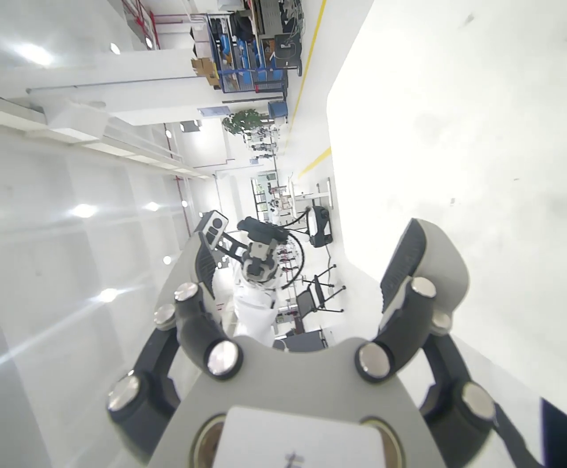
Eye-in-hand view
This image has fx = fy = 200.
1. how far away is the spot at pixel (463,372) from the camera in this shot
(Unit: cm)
6.6 cm.
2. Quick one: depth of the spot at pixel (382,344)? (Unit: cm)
6.2 cm.
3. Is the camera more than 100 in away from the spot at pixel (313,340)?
Yes.
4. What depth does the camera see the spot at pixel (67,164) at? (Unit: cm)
462.2 cm.
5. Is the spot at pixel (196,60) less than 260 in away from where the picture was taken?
Yes.
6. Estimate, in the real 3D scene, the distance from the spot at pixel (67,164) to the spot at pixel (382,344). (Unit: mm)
7255 mm.
